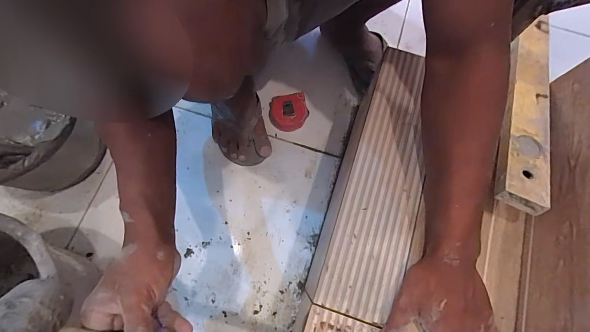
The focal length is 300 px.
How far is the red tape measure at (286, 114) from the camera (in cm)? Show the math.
Edges: (268, 111), (309, 111)
Physical span ~ 8.5 cm
Span in the image = 309 - 268 = 41 px
Depth = focal length * physical span / span in the image = 300 * 8.5 / 41 = 62.2 cm
